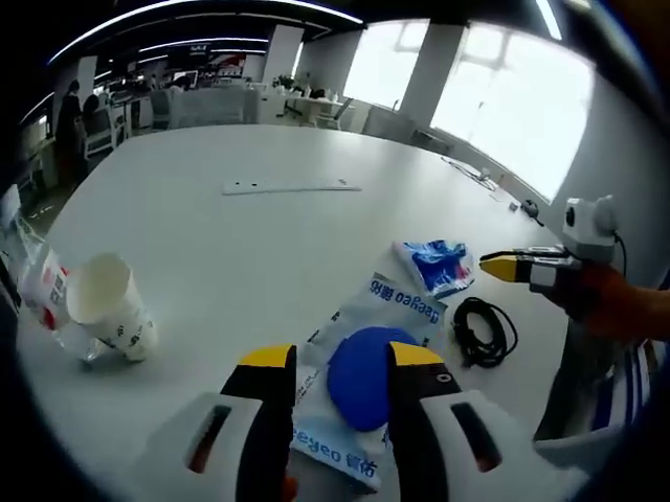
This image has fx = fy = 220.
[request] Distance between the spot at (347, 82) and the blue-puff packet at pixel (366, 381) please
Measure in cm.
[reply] I get 498.0 centimetres.
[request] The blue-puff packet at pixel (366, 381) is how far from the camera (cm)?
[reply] Maybe 16.2 centimetres.
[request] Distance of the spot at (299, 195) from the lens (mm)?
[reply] Approximately 397 millimetres.
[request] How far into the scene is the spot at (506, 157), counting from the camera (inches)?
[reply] Maybe 67.1 inches.
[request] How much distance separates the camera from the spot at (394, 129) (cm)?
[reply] It's roughly 192.8 centimetres from the lens.
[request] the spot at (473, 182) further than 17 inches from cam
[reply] yes
